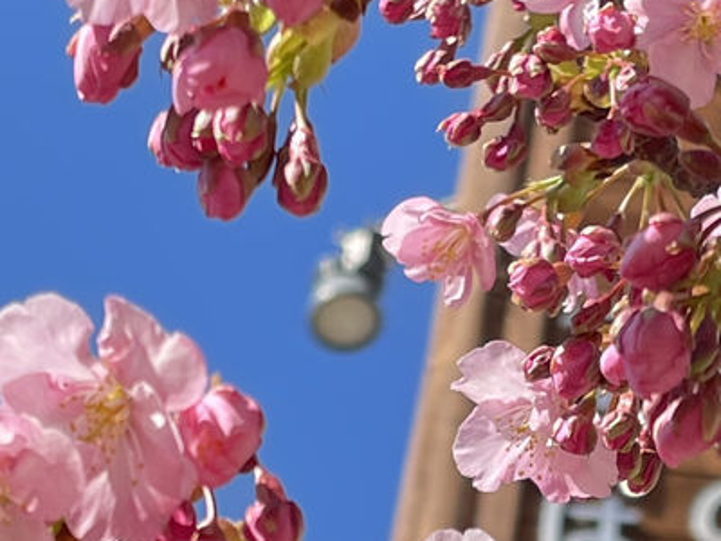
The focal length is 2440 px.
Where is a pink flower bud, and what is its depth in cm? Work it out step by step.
Position in the image: (300, 170)
Endpoints: (298, 107), (301, 217)
Span in pixels = √((301 − 298)² + (217 − 107)²) = 110 px
True span ≈ 1.5 cm
Distance = focal length × true span / span in pixels = 2440 × 1.5 / 110 = 33.3 cm
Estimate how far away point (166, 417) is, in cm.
32.0
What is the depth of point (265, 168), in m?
0.342
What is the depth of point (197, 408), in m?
0.322
